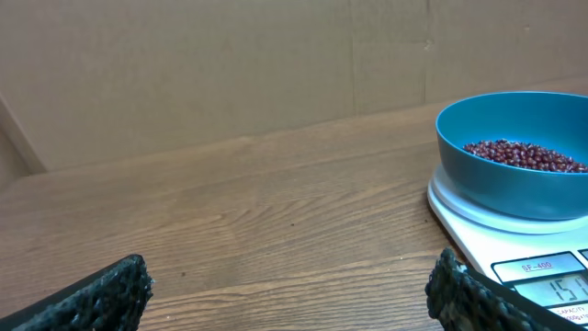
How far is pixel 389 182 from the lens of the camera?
40.3 cm

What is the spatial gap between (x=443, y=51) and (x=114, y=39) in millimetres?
610

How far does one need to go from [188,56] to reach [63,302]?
55.4cm

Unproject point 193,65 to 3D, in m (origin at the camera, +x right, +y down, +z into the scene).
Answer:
(-0.190, -0.187, 0.552)

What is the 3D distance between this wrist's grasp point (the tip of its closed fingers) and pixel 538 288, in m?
0.24

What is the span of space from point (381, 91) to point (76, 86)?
1.927 ft

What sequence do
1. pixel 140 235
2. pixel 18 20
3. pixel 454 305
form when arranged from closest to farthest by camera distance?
pixel 454 305
pixel 140 235
pixel 18 20

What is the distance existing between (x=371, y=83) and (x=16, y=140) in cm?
72.2

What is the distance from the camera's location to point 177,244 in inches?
14.47

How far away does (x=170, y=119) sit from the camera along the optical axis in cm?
59.7

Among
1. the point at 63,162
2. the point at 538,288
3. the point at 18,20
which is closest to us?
the point at 538,288

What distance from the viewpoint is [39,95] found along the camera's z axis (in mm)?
557

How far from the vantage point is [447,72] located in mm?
595

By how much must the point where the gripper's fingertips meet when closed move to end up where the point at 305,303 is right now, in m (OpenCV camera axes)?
(0.010, 0.090, 0.173)

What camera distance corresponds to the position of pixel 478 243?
26.8cm

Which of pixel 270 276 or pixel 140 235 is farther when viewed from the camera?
pixel 140 235

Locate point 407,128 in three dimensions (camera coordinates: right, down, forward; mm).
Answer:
(200, -68, 530)

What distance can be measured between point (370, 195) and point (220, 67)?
0.37 m

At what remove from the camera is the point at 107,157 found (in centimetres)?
62.5

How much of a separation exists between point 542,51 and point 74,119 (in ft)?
3.08

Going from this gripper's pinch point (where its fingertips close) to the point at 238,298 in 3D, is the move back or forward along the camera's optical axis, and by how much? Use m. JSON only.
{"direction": "forward", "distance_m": 0.189}

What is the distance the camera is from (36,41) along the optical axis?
20.27 inches

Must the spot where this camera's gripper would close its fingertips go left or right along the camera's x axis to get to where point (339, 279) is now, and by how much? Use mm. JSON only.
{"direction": "right", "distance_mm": 43}

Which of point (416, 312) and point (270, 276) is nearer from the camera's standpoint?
point (416, 312)

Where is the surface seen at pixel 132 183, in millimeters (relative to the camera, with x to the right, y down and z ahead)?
(-289, 30, 528)

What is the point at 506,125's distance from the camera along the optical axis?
34.9 centimetres

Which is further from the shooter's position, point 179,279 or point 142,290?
point 179,279
